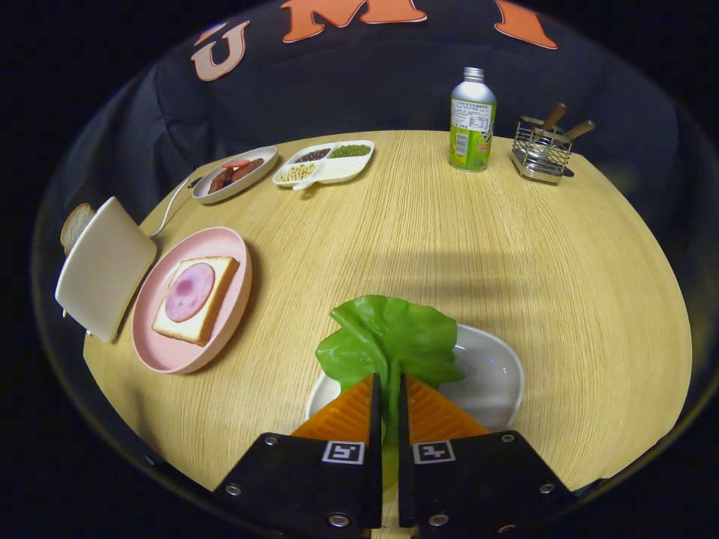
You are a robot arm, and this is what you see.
If I'm looking through this camera, how far away is the leafy greens @ (x=392, y=337)?
Answer: 0.148 meters
how far apart the leafy greens @ (x=392, y=337) and the white tray @ (x=493, y=374)
Answer: 0.083 meters
How much distance separates the camera from the white tray @ (x=493, y=374)?
Answer: 0.141 meters
Tell which is farther away: the table @ (x=474, y=247) or the surface at (x=308, y=149).
Answer: The surface at (x=308, y=149)
If you stretched a string from the surface at (x=571, y=296) straight to the table @ (x=474, y=247), how long would it be?
Answer: 0.114 meters
If you measured straight from the surface at (x=519, y=126) to the surface at (x=308, y=221) with a ruler, what would you get?
Answer: 0.372 meters
closer one? the surface at (x=571, y=296) / the surface at (x=529, y=216)
Answer: The surface at (x=571, y=296)
